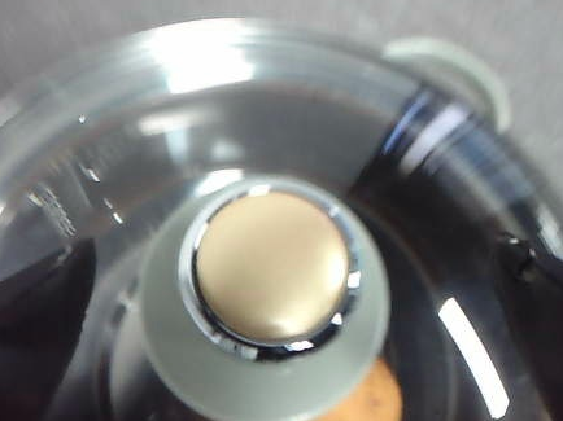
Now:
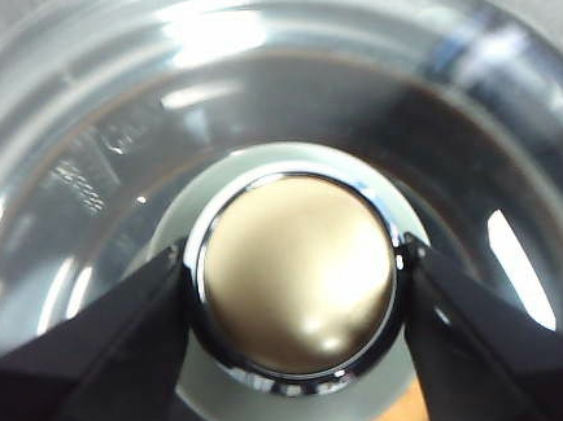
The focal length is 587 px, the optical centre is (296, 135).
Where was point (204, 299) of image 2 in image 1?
moved
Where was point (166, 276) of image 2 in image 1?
on the gripper
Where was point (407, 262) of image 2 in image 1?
on the gripper
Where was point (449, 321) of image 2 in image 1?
on the gripper
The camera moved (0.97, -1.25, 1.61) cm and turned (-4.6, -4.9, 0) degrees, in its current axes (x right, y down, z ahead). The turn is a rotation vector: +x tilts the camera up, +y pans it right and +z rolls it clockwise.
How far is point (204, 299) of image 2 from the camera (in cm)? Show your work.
Match in image 1: it moved, so can't triangulate
Depth by eye ≈ 10.7 cm
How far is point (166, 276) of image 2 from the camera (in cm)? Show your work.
Match in image 1: it moves with the camera, so can't triangulate
Depth by eye ≈ 10.8 cm
